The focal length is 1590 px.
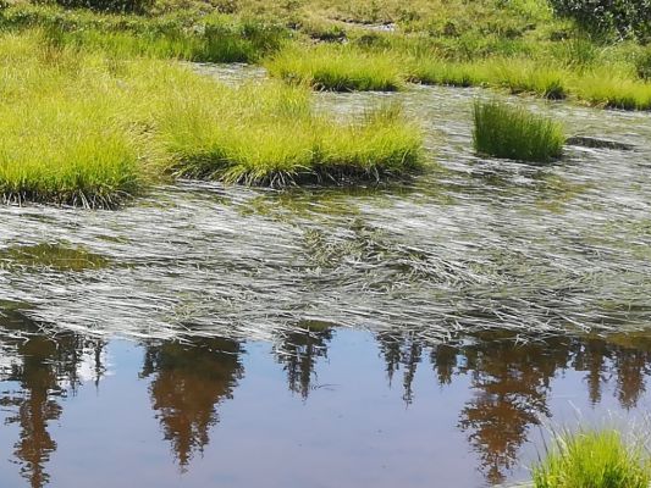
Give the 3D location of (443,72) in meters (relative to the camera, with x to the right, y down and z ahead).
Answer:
(1.48, -2.21, 21.21)

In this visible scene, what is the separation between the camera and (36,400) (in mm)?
5347

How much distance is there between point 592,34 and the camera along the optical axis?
2894 centimetres

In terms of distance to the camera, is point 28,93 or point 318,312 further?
point 28,93

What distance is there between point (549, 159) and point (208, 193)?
3683 mm

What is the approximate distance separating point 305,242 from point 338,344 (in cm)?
216

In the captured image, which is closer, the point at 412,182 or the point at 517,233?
the point at 517,233

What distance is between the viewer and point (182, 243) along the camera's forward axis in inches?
331

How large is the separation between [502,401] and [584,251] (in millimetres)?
3187

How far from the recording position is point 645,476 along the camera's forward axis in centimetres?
473

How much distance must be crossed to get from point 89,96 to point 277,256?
5.17m

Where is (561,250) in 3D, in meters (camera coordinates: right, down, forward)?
(1.23, 0.04, 8.94)

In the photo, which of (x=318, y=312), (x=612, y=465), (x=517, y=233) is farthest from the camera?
(x=517, y=233)

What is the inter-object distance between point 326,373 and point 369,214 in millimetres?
3820

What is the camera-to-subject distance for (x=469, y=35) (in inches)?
1122

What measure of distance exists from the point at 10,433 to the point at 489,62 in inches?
704

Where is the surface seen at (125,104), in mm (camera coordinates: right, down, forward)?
(-1588, -1123, 12718)

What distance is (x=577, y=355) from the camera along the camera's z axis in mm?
6660

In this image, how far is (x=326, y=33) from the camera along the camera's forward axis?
1154 inches

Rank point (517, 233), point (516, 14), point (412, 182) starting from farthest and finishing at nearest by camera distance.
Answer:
point (516, 14)
point (412, 182)
point (517, 233)

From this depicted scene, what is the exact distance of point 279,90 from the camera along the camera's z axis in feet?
46.5

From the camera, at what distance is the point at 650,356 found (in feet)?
22.3
